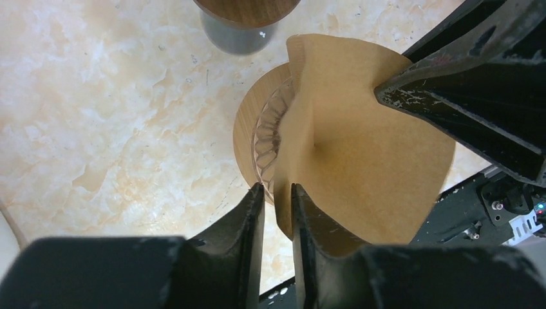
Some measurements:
Query: what's the side-to-side gap from the fingers to the brown paper coffee filter seen at (366, 157)
Result: Right 59 mm.
Query: How far forward of the tool tip is the brown paper coffee filter seen at (366, 157), along the tool axis?
Result: ~35 mm.
